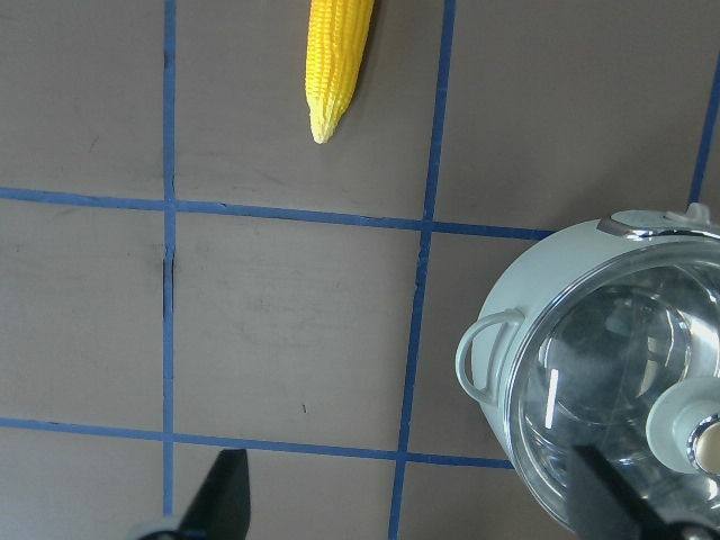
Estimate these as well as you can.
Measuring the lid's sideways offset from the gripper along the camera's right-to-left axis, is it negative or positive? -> Negative
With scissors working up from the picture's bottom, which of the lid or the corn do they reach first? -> The lid
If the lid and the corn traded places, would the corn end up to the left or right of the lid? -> Right
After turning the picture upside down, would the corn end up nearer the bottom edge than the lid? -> Yes
